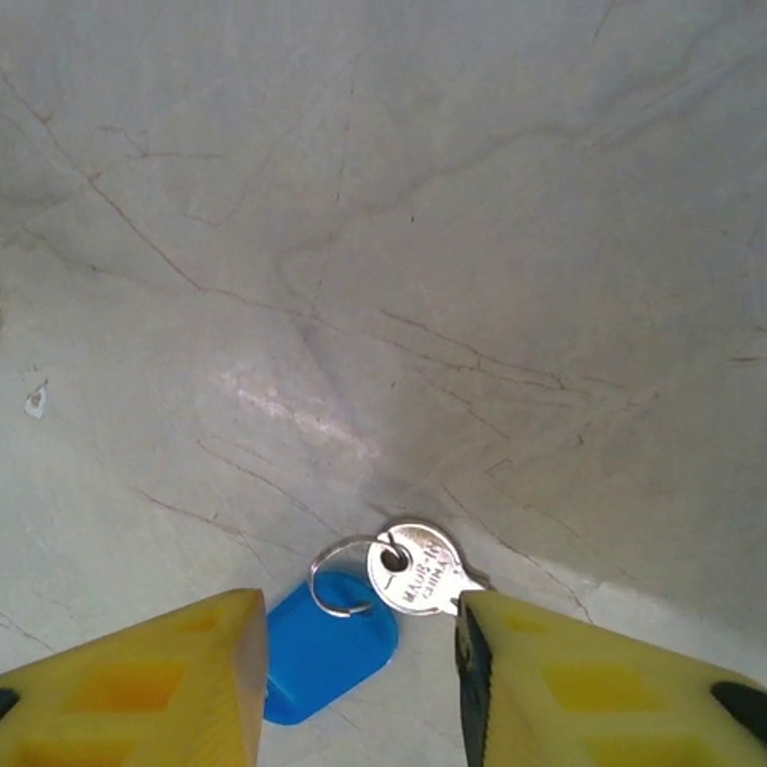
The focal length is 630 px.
Operator: is the silver key at column 414, row 571 close enough for the fingertips if they can only reach 5.2 cm?
Robot: yes
Operator: Is the blue tag at column 326, row 663 within 2 cm of the gripper fingertips along a straight line?
Robot: no
